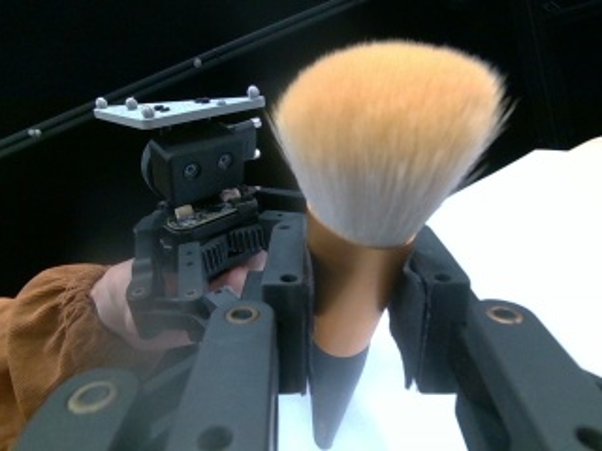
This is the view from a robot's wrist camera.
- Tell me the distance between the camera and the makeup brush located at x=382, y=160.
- approximately 66 millimetres
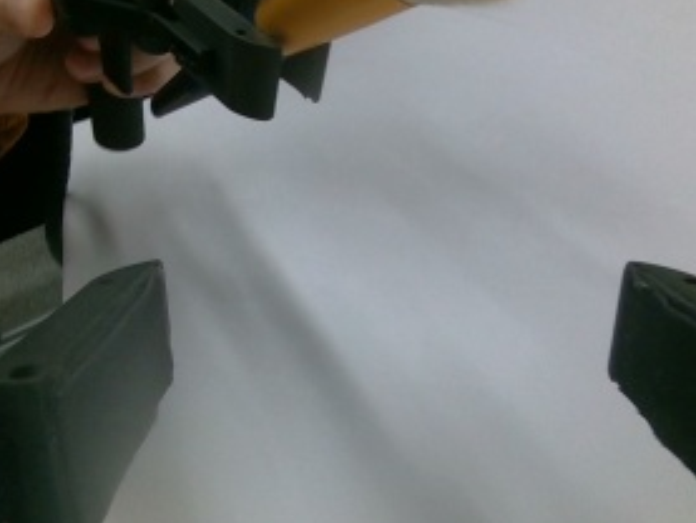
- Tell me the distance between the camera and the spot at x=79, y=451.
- approximately 66 millimetres
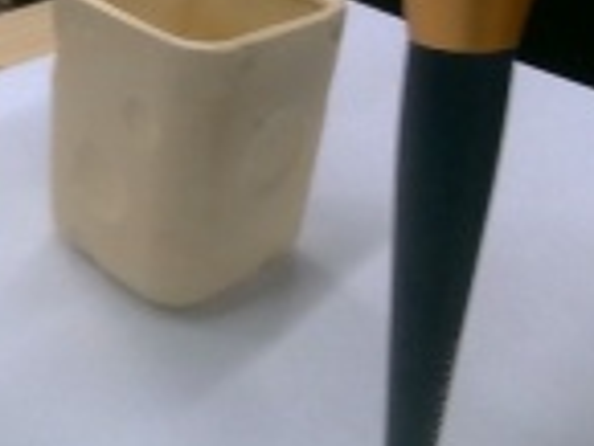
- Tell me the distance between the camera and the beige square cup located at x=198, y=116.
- approximately 276 millimetres
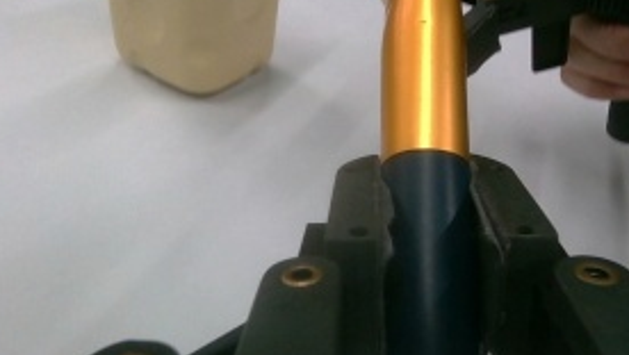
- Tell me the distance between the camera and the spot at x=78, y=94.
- approximately 306 millimetres
